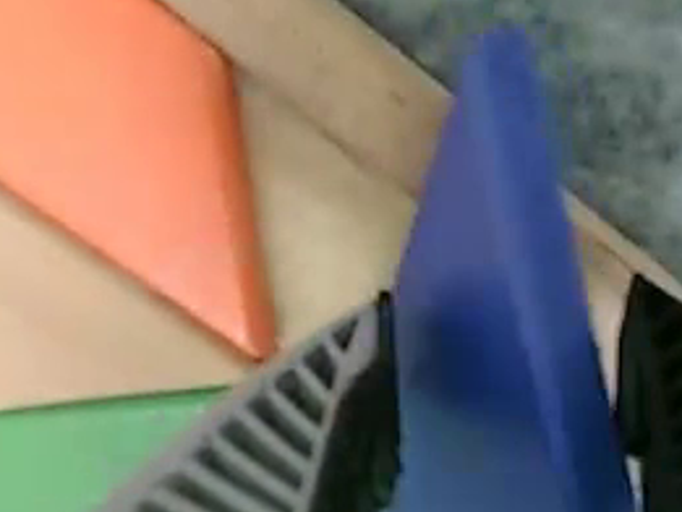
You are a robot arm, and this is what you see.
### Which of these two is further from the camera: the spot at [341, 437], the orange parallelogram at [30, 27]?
orange parallelogram at [30, 27]

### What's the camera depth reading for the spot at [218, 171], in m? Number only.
0.133

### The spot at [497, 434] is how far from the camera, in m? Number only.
0.121

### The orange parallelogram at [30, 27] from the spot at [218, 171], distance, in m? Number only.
0.024

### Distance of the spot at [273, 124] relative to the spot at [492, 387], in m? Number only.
0.038

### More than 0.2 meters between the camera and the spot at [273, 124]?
No.

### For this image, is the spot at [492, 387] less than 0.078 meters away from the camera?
No.

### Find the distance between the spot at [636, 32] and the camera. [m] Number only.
0.128

